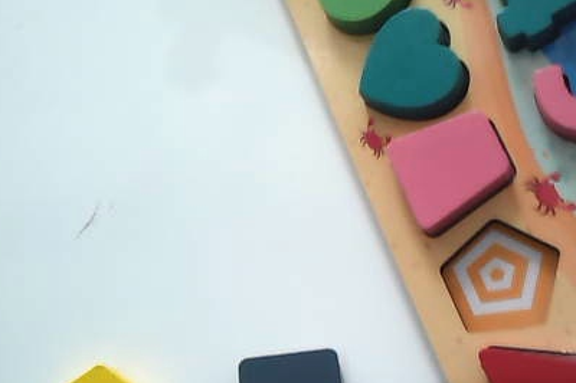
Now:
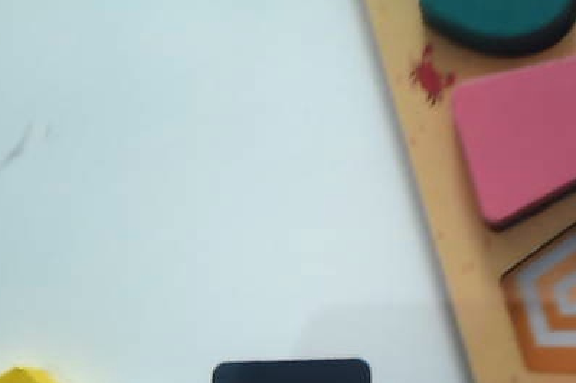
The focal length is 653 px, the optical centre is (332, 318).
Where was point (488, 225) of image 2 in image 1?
[426, 233]
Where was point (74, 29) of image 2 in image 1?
[125, 137]
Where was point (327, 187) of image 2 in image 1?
[311, 223]
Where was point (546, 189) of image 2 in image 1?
[460, 201]
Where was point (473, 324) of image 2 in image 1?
[425, 305]
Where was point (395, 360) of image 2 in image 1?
[371, 337]
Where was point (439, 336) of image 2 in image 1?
[403, 318]
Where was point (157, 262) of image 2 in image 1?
[193, 288]
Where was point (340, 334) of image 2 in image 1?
[330, 325]
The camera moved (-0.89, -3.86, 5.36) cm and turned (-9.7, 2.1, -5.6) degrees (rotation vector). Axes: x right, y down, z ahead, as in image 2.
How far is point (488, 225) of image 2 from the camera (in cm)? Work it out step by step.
In image 1: (426, 233)
Lens distortion: small
Corrected for the turn = (426, 233) rotated by (9.7, -2.1, 5.6) degrees = (418, 127)
Parallax in y = 127 - 225 = -98 px
Pixels from centre = 127 - 318 = -191 px
Depth = (focal length * move down - pixels from centre * move ahead) / parallax = (653 * (-3.86) - (-191) * 5.36) / (-98) = (-2520.58 - (-1023.76)) / (-98) = -1496.82 / (-98) = 15.3 cm
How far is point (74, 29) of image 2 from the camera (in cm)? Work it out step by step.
In image 1: (125, 137)
Lens distortion: small
Corrected for the turn = (125, 137) rotated by (9.7, -2.1, 5.6) degrees = (109, -15)
Parallax in y = -15 - 29 = -44 px
Pixels from centre = -15 - 318 = -333 px
Depth = (focal length * move down - pixels from centre * move ahead) / parallax = (653 * (-3.86) - (-333) * 5.36) / (-44) = (-2520.58 - (-1784.88)) / (-44) = -735.7 / (-44) = 16.7 cm
